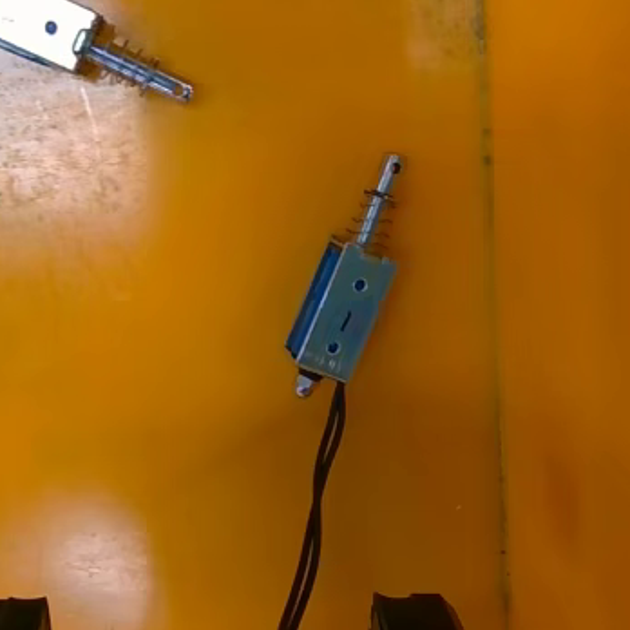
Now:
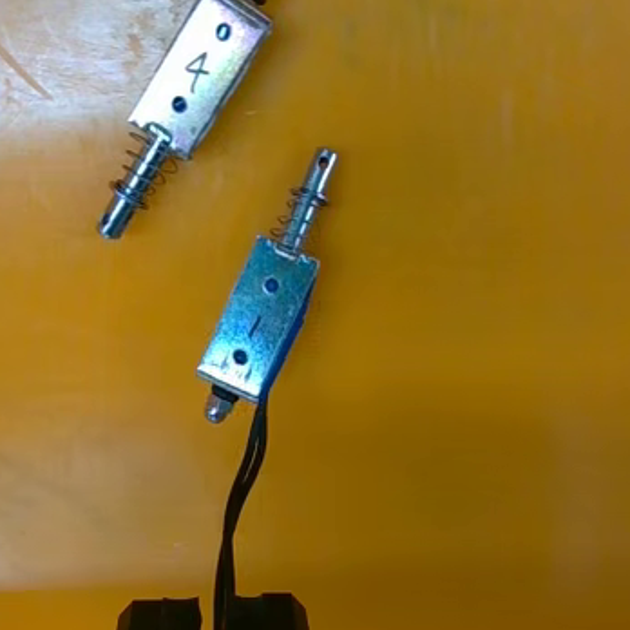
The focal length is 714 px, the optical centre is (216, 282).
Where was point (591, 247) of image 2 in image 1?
[149, 378]
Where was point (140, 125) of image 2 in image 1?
out of view
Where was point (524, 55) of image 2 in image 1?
[58, 227]
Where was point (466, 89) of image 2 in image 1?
[14, 258]
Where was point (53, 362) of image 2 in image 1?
out of view
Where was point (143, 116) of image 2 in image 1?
out of view
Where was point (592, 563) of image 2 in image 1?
out of view
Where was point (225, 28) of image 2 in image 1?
out of view
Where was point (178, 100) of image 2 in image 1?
out of view
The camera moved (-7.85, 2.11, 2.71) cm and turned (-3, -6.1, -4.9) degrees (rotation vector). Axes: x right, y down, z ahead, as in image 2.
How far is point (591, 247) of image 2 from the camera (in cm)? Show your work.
Match in image 1: (149, 378)
Lens distortion: small
Corrected for the turn = (149, 378) rotated by (3, 6.1, 4.9) degrees = (219, 337)
Disparity in x = 219 - 591 = -372 px
Pixels from centre = 219 - 216 = 3 px
Depth = (focal length * move right - pixels from centre * move ahead) / disparity = (714 * (-7.85) - 3 * 2.71) / (-372) = (-5604.9 - 8.13) / (-372) = -5613.03 / (-372) = 15.1 cm
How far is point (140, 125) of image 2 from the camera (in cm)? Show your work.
Match in image 1: out of view, so can't triangulate
Depth by eye ≈ 13.4 cm
